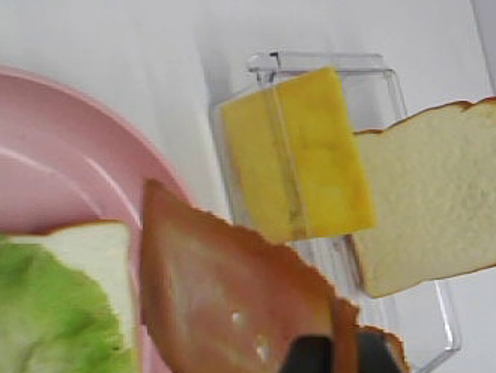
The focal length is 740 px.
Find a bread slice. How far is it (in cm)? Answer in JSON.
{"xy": [463, 173], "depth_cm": 44.0}
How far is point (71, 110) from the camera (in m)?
0.301
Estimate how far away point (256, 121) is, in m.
0.382
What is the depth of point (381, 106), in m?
0.477
